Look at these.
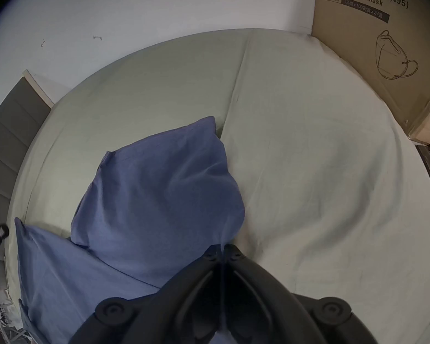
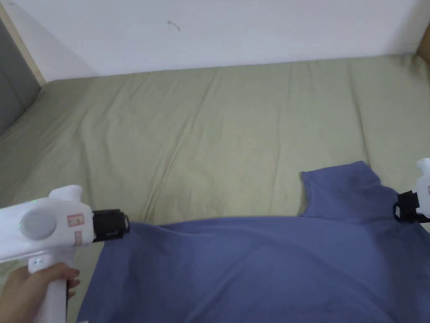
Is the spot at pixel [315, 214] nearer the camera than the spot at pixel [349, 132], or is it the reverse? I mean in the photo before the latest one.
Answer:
spot at pixel [315, 214]
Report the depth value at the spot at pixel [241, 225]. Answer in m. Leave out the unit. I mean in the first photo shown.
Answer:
0.129
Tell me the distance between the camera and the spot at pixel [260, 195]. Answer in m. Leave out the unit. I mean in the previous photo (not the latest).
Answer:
0.150
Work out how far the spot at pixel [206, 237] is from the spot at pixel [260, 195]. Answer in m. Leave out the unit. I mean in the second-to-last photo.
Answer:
0.067
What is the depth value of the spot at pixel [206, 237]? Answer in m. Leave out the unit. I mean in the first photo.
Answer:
0.126
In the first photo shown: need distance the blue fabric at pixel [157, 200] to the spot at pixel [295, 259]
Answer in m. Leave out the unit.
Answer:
0.147
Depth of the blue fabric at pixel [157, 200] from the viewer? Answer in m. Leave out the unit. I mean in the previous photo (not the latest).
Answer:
0.150
